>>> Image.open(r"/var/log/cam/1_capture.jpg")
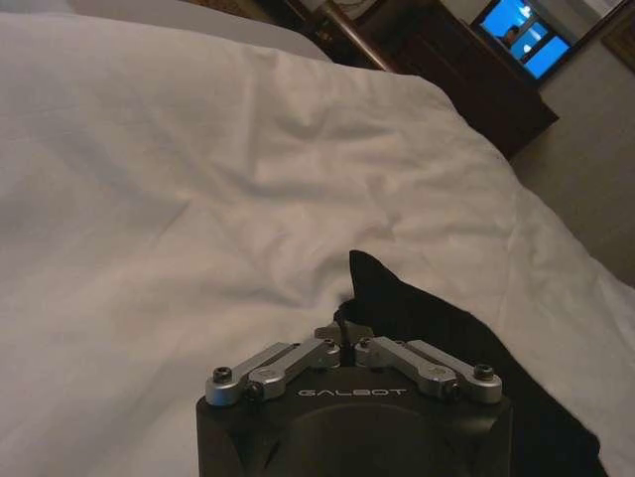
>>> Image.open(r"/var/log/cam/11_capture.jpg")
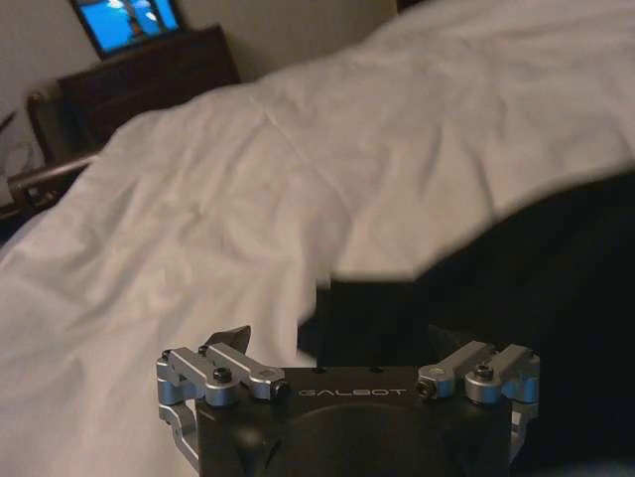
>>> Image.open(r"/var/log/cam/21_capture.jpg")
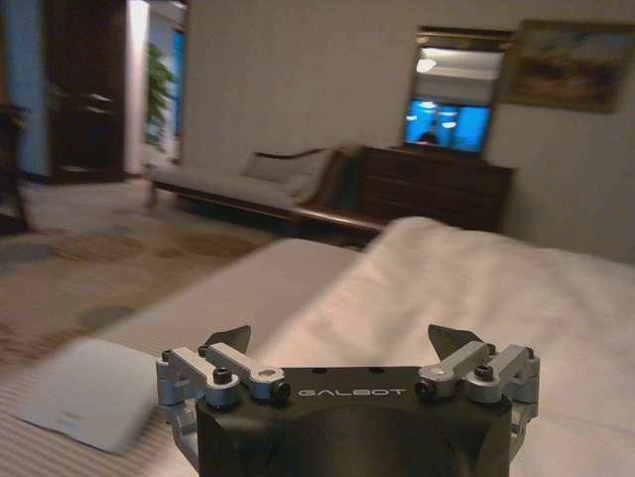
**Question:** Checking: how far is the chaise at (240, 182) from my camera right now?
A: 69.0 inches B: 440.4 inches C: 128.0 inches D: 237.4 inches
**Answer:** C

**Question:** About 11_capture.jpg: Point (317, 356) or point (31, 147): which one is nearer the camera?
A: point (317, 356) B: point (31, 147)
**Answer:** A

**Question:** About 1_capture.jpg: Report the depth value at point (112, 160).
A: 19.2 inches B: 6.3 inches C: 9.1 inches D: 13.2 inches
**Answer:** C

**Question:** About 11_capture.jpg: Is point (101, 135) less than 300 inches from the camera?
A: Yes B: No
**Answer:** A

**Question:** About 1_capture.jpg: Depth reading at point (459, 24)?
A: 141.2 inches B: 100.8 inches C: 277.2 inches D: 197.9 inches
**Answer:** B

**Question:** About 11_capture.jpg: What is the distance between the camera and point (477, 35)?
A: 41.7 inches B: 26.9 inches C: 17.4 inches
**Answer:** A

